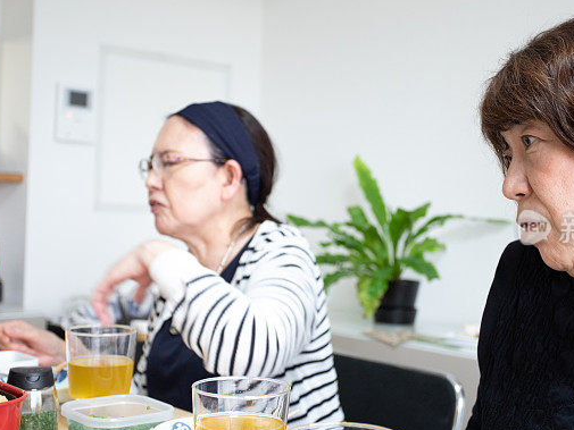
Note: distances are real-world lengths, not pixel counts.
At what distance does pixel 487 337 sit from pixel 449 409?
0.29m

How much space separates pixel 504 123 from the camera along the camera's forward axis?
1214 mm

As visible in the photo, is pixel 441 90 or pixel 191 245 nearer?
pixel 191 245

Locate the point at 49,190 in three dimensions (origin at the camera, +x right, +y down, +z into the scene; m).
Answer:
(-1.15, -0.12, 3.98)

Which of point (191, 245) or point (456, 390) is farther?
point (191, 245)

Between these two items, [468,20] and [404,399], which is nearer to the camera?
[404,399]

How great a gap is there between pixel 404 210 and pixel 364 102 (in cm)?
83

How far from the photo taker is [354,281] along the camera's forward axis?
4.24m

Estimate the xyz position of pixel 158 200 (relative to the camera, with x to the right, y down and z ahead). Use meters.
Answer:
(-0.31, -0.04, 1.96)

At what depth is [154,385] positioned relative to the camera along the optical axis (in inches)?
72.4

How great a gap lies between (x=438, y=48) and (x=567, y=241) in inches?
111

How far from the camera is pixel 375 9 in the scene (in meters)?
4.14

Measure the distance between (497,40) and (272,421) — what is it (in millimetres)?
3005

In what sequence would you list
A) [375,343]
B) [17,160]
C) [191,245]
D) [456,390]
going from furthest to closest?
[17,160] → [375,343] → [191,245] → [456,390]

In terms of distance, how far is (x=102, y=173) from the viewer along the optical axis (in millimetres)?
4160

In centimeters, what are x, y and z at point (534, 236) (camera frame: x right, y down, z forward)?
(37, 3, 120)

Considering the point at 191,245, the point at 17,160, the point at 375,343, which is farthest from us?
the point at 17,160

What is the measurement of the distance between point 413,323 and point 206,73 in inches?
73.1

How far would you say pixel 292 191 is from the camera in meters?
4.59

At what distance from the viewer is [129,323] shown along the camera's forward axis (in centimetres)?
356

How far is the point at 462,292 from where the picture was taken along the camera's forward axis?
3.69 meters

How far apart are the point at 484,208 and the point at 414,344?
757 millimetres

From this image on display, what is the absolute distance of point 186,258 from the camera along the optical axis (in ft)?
4.99
